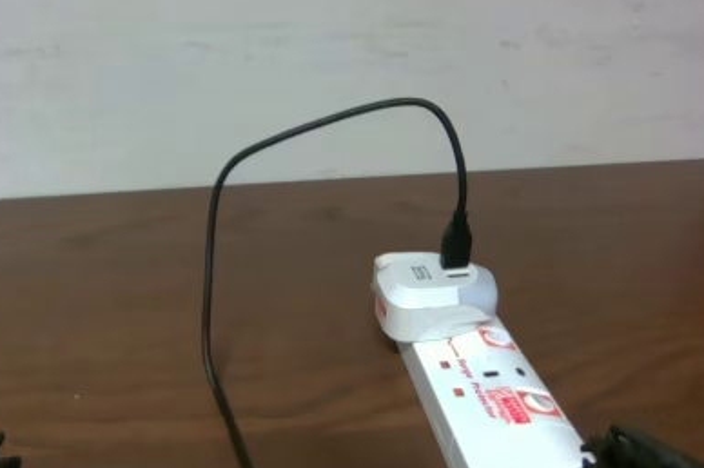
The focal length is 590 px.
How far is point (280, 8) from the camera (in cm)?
53.9
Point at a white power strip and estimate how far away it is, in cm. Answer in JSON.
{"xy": [507, 438], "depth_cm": 27.9}
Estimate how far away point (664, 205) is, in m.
0.552
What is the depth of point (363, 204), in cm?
57.2
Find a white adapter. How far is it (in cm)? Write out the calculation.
Position in the image: (434, 302)
Edges: (376, 297), (496, 297)
Size in pixels = 496 - 376 = 120 px
Physical size ≈ 6.8 cm
Distance = focal length × physical size / size in pixels = 590 × 6.8 / 120 = 33.4 cm
